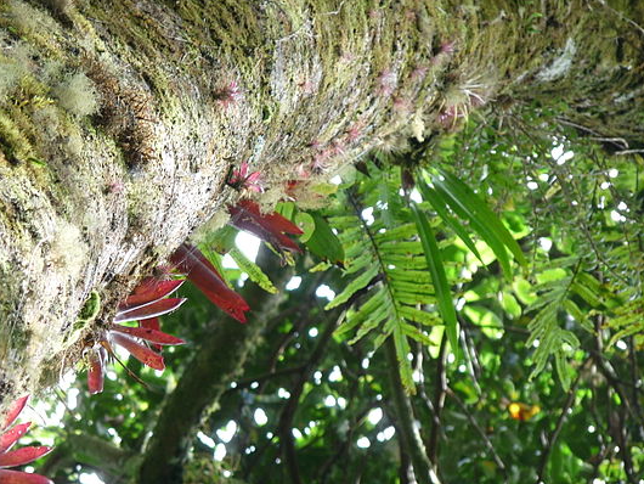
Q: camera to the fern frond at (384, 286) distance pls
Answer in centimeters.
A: Looks like 313.9 cm.
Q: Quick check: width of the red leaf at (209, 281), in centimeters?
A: Roughly 4.6 cm.
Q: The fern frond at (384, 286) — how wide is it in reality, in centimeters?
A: I'd say 23.1 cm.
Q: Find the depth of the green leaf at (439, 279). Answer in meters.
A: The depth is 2.910 m.
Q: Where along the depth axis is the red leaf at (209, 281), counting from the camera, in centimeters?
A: It's 259.6 cm away.
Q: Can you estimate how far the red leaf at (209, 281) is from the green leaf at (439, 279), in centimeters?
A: It's about 57.7 cm.
